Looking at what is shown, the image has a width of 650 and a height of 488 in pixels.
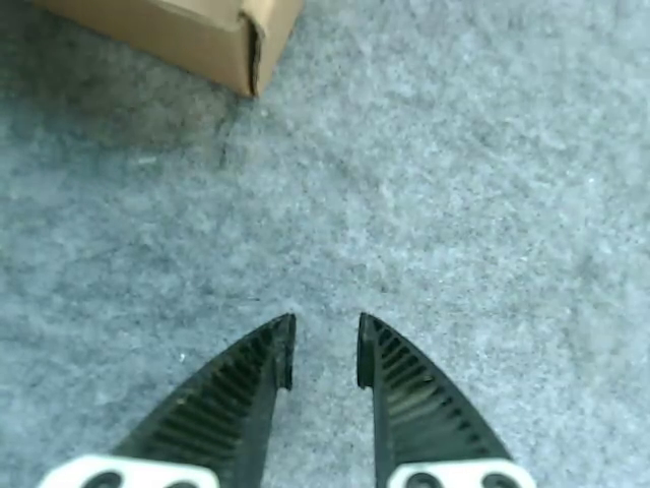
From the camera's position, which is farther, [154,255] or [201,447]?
[154,255]

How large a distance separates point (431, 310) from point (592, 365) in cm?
5.5

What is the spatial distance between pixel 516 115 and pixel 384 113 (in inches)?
1.74

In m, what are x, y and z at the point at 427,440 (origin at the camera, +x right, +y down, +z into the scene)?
(0.017, 0.036, 0.084)

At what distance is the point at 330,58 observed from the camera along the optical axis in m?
0.142

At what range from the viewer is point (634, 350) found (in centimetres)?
14.8

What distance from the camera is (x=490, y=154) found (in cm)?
14.7

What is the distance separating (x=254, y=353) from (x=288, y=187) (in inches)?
2.06

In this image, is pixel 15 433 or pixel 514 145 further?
pixel 514 145

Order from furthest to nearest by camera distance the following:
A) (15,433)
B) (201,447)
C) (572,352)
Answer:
1. (572,352)
2. (15,433)
3. (201,447)

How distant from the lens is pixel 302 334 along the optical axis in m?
0.133

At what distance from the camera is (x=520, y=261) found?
14.5cm

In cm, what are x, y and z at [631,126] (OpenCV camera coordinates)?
(10.0, -4.0, 15.6)

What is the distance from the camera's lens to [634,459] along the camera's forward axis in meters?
0.144

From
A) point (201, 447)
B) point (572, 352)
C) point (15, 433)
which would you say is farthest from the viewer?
point (572, 352)

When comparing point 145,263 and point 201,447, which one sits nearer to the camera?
point 201,447

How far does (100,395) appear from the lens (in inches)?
4.86

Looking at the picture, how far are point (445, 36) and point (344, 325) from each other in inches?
3.87

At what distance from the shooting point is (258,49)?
0.107m

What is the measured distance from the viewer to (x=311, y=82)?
14.1 centimetres

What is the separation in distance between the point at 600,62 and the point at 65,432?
200 millimetres

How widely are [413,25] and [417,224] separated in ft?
0.211

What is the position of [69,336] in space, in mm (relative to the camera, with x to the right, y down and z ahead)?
(-72, 25, 124)
